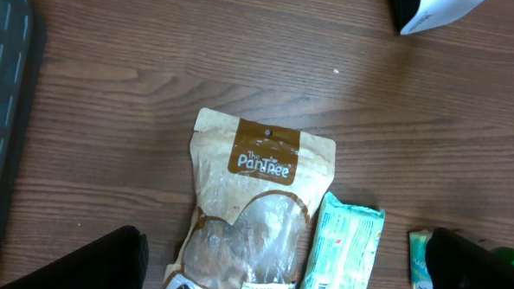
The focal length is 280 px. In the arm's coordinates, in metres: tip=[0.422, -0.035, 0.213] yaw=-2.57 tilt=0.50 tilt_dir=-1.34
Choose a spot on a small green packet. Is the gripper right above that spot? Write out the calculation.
Small green packet: pixel (421, 282)
Where the gripper would land: (242, 180)
Gap right in the picture ≈ 0.210 m
Gap up in the picture ≈ -0.122 m
Picture right, in the arm's axes = (cos(yaw), sin(yaw)) = (cos(-2.57), sin(-2.57)) = (-0.841, -0.541)
Picture up, in the arm's axes = (-sin(yaw), cos(yaw)) = (0.541, -0.841)
Move = gap right × picture right + gap up × picture up = 0.210 × (-0.841, -0.541) + (-0.122) × (0.541, -0.841) = (-0.243, -0.011) m
New position = tip + move = (0.422, -0.035) + (-0.243, -0.011) = (0.179, -0.046) m
Distance to move = √((-0.243)² + (-0.011)²) = 0.243 m
Lined up (within 0.02 m)? 0.243 ≥ 0.02, so no
